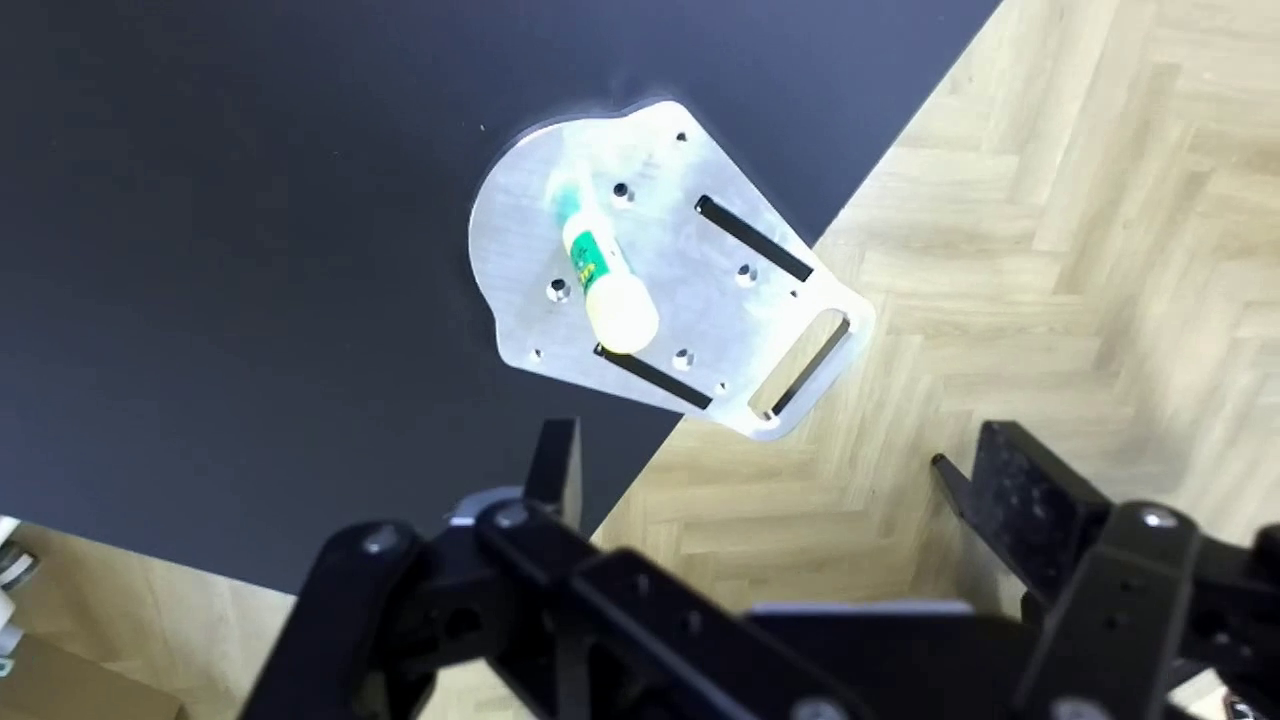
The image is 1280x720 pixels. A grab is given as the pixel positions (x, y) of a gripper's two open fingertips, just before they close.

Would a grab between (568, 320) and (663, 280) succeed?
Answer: Yes

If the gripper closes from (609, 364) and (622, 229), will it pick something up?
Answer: Yes

